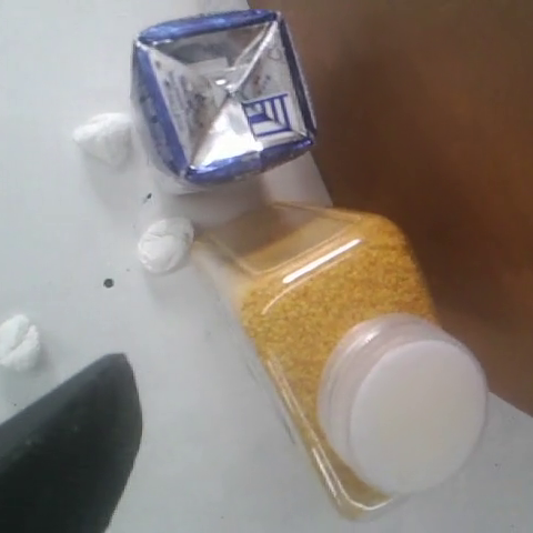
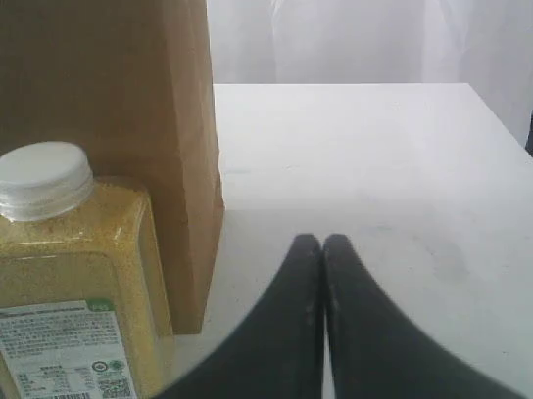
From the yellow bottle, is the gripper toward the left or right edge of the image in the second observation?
Right
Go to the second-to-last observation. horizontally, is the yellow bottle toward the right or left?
Right
